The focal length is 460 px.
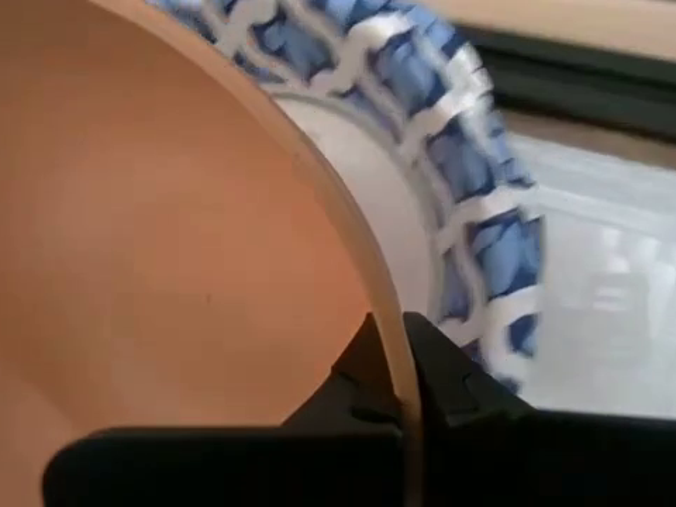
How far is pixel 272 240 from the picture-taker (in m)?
0.108

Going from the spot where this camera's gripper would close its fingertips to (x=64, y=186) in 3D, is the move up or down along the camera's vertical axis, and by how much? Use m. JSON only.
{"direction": "up", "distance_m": 0.037}

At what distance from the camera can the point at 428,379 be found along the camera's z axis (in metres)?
0.071

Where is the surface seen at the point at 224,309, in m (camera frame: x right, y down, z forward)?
(-0.031, 0.015, 0.124)

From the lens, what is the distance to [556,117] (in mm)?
168

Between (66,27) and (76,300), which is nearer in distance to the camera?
(66,27)

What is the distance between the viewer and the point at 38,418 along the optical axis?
13.8 cm

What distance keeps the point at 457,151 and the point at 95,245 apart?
10.4cm

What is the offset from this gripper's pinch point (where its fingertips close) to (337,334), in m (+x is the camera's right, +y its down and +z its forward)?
(-0.012, 0.000, 0.001)

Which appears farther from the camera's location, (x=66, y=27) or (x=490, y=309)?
(x=490, y=309)

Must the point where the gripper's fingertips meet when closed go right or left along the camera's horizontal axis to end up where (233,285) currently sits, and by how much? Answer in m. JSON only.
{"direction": "left", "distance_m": 0.039}

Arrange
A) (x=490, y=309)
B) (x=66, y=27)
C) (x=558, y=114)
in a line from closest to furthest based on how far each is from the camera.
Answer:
(x=66, y=27) < (x=490, y=309) < (x=558, y=114)

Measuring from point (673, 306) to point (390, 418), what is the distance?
149 millimetres

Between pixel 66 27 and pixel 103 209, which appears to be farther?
pixel 103 209

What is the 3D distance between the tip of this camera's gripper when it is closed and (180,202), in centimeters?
6.1

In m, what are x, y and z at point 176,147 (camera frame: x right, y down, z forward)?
(-0.037, -0.025, 0.106)

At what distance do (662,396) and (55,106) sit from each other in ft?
0.695

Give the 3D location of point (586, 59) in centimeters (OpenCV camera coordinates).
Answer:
(8.3, -6.5, 15.0)

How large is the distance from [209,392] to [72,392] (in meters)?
0.045

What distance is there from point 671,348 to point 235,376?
0.153m

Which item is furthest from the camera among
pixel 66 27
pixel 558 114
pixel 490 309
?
pixel 558 114

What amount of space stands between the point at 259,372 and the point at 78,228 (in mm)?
65

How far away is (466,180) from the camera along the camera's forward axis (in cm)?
12.2

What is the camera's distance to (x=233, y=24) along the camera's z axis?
0.523 feet

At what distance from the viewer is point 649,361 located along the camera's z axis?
0.536 feet

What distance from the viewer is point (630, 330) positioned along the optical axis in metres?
0.165

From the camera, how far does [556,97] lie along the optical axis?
158mm
